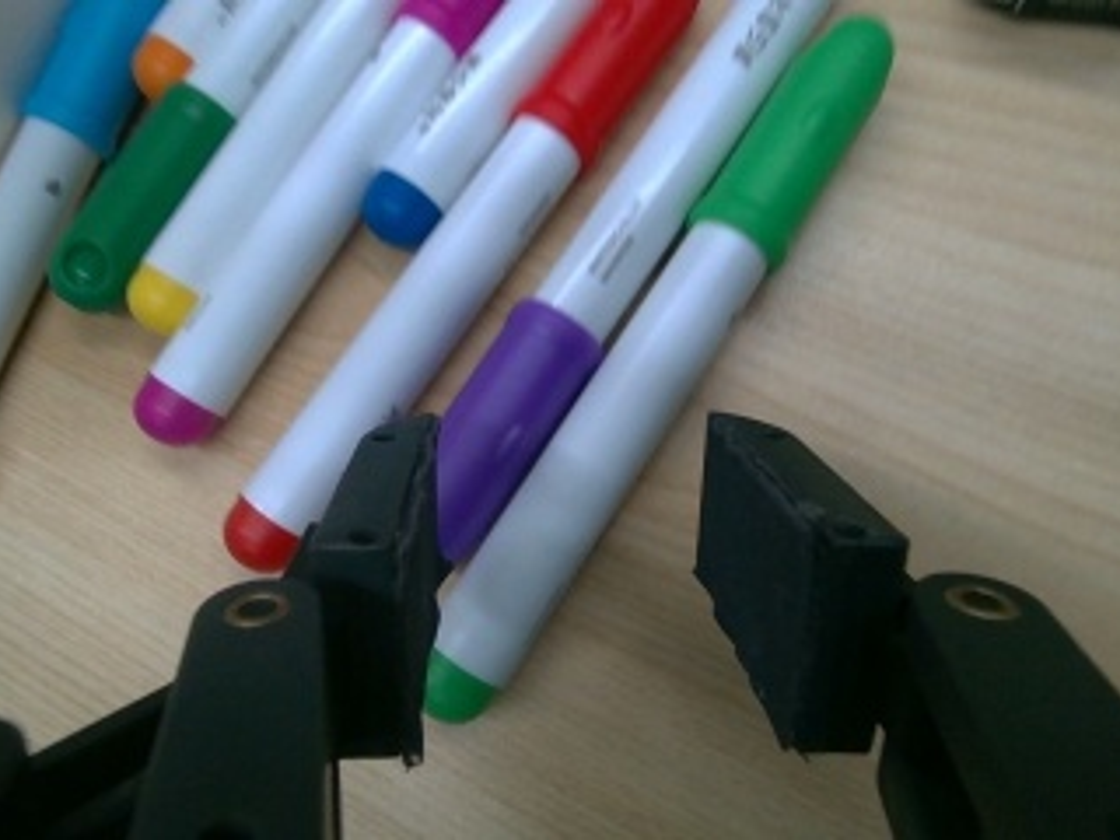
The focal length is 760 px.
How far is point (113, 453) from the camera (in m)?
0.147
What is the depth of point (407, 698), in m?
0.073
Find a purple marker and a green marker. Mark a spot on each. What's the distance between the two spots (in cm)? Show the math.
Purple marker: at (537, 390), depth: about 12.3 cm
Green marker: at (642, 369), depth: about 12.3 cm
Gap across the image: about 1.7 cm
Depth gap = 12.3 - 12.3 = 0.0 cm
Straight-line distance = sqrt(gap across the image^2 + depth gap^2) = sqrt(1.7^2 + 0.0^2) = 1.7 cm
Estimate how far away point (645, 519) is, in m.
0.129
